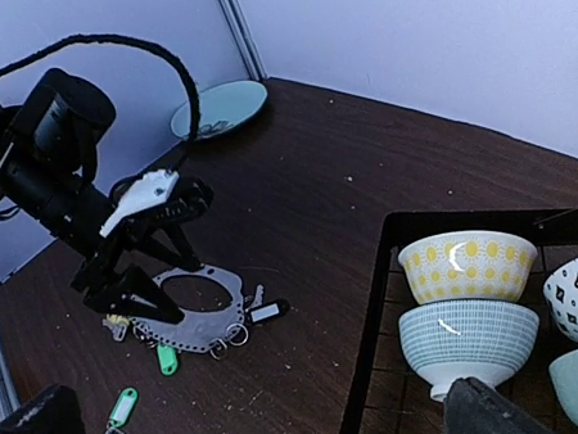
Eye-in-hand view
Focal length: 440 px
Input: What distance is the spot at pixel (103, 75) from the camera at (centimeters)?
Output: 71.1 centimeters
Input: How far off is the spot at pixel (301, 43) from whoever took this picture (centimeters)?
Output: 74.7 centimeters
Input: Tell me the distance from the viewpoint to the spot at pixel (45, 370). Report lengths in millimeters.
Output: 483 millimeters
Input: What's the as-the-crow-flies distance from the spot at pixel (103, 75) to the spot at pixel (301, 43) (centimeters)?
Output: 36.6 centimeters
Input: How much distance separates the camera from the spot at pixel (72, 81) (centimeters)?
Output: 29.9 centimeters
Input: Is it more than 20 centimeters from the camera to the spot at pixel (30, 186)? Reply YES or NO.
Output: YES
